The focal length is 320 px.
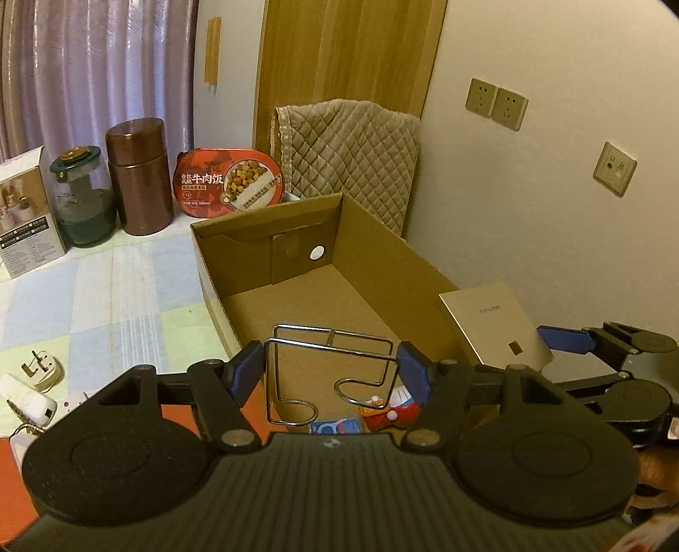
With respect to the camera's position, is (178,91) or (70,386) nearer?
(70,386)

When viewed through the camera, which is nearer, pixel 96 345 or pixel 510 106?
pixel 96 345

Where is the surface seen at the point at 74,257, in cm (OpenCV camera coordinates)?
(-46.5, -2.3, 43.5)

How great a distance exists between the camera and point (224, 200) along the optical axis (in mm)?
562

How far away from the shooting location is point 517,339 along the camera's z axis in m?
0.215

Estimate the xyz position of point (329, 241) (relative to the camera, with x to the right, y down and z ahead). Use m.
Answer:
(-0.004, -0.044, 0.484)

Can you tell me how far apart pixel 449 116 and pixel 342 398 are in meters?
0.791

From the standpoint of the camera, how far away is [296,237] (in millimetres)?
434

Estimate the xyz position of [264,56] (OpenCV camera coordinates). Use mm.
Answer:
(-136, -429, 525)

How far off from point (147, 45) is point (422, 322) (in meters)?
1.407

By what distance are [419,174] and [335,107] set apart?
0.398 m

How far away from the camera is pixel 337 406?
337 mm

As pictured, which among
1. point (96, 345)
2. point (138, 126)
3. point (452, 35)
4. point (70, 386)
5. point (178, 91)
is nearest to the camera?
point (70, 386)

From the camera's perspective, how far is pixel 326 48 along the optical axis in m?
0.577

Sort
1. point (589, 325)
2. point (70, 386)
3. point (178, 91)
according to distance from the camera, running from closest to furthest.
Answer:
point (70, 386), point (589, 325), point (178, 91)

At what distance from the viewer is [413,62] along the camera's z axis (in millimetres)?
709

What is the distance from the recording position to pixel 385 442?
59 mm

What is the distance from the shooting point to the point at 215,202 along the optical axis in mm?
561

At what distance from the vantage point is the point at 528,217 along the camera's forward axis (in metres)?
0.671

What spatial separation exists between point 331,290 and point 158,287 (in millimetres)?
263

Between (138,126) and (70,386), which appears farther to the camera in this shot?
(138,126)

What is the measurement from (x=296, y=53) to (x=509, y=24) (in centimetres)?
53.6

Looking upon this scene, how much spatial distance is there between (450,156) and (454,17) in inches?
16.78
